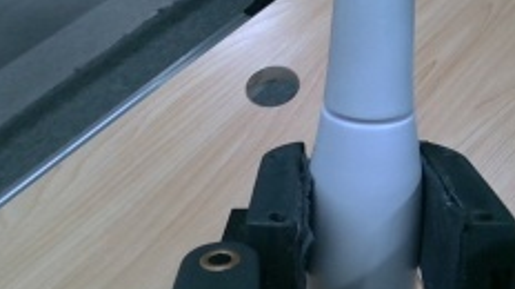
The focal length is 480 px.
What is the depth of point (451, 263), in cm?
7.9
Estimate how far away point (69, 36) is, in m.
1.427
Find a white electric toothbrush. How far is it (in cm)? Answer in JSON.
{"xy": [365, 161], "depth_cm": 8.7}
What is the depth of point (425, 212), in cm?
9.5
